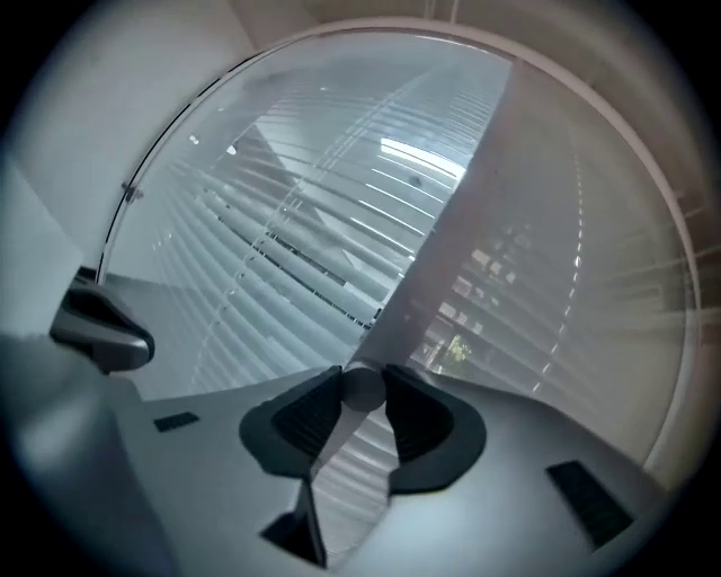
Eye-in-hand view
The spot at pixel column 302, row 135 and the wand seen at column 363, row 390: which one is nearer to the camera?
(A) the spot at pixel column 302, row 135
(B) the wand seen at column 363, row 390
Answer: (B)
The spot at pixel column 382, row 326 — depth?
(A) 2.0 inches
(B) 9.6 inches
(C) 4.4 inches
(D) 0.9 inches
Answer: (C)
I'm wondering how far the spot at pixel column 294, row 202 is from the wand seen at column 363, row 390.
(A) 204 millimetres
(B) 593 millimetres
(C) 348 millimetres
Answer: (A)
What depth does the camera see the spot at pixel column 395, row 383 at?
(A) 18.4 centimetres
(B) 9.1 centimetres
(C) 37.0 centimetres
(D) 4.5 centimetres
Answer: (B)
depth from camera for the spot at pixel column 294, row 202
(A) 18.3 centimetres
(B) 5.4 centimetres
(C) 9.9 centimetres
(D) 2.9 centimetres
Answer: (A)
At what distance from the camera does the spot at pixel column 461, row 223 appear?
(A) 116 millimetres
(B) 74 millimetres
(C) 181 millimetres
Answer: (A)
